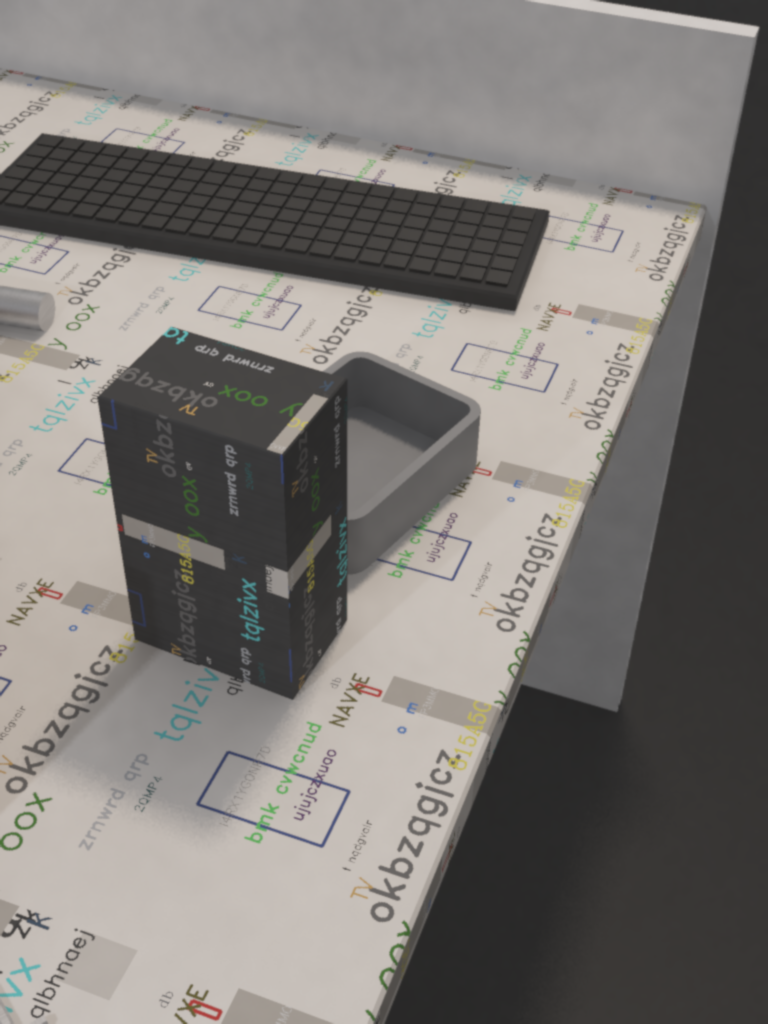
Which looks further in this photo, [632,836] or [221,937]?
[632,836]

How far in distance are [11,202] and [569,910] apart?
0.83 metres

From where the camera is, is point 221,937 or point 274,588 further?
point 274,588

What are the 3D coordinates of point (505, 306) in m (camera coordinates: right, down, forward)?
(0.087, -0.148, 0.979)

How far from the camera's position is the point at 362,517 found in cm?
75.3

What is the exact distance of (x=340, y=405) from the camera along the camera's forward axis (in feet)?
2.11

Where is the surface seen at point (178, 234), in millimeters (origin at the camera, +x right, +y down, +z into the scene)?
(-155, -209, 1026)

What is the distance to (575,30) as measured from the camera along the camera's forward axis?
1.05 m

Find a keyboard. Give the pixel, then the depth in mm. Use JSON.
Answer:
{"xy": [275, 219], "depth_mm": 1045}

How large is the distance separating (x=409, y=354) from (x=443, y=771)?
1.163 ft

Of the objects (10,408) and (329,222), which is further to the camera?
(329,222)

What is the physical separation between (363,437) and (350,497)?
0.191 feet

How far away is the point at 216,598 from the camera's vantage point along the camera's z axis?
68.3 centimetres

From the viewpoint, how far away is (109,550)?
2.593ft

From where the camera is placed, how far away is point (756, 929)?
132.1 centimetres

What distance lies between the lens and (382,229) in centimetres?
103.1

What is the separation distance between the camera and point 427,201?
1.06 m

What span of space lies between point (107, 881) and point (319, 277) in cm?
51.7
